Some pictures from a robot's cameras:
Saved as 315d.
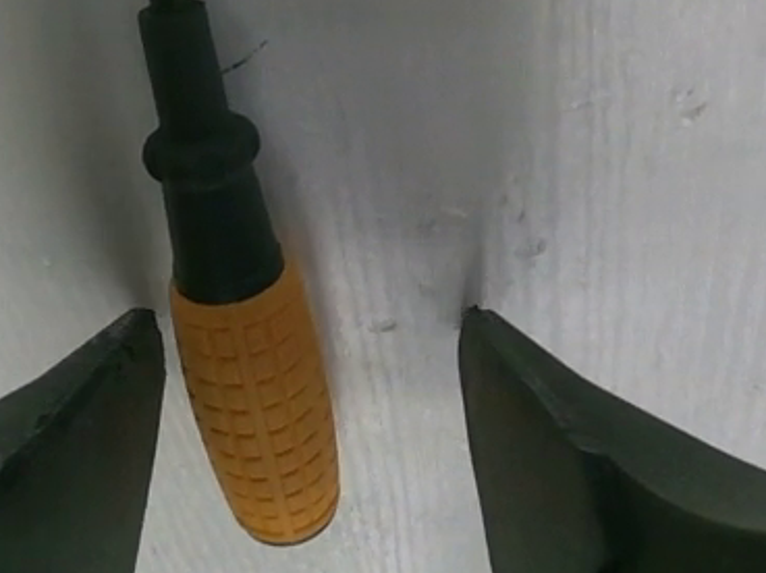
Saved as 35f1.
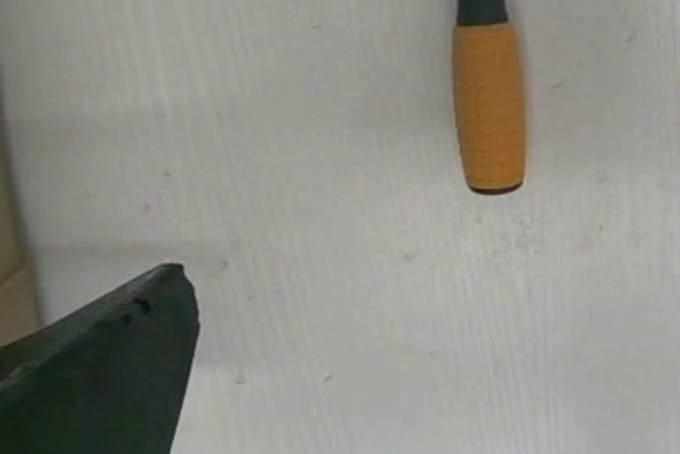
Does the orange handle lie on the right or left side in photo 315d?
left

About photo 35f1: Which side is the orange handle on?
right

